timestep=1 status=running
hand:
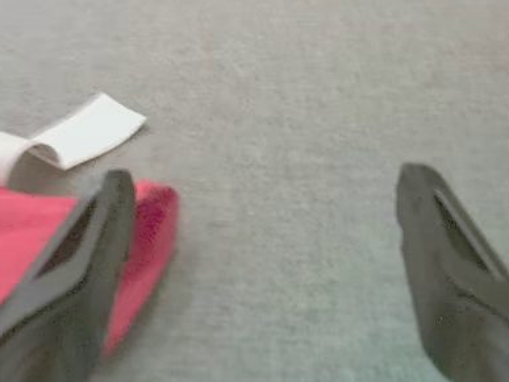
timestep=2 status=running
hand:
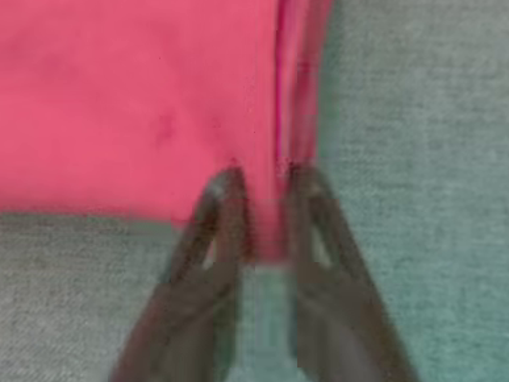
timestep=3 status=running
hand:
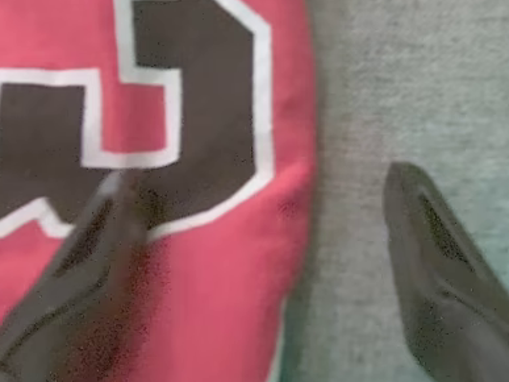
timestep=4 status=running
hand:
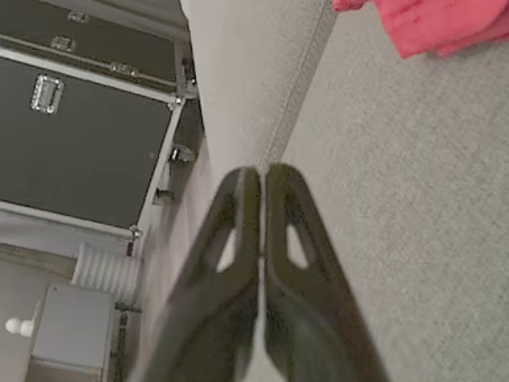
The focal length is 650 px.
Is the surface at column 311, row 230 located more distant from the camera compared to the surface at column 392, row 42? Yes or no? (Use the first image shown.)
no

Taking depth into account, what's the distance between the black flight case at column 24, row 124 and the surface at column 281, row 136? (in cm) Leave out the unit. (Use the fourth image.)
233.2

